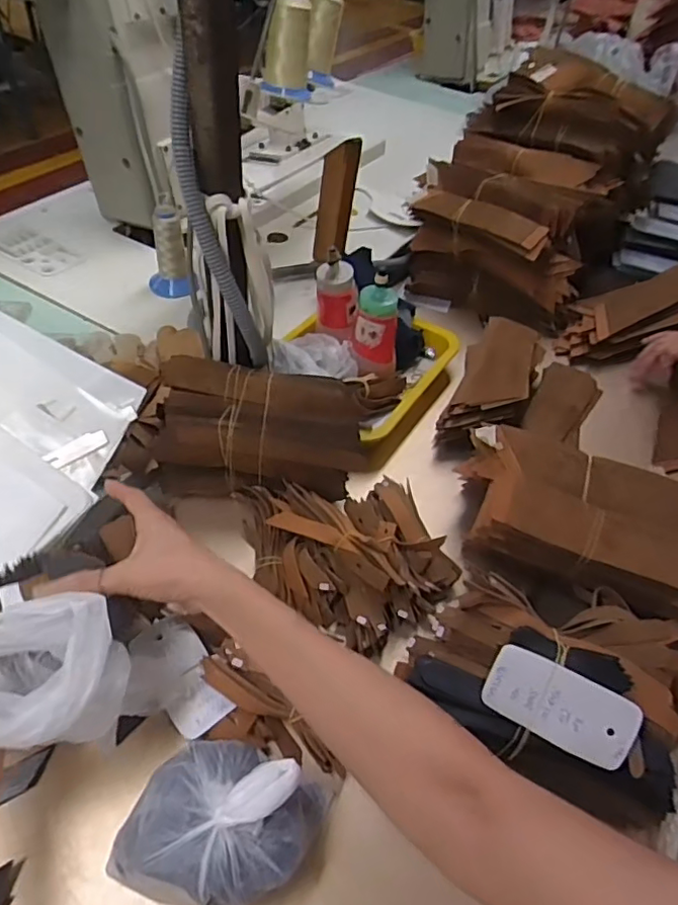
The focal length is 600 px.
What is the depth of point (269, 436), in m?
0.560
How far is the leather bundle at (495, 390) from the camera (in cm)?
74.8
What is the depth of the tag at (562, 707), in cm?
44.1
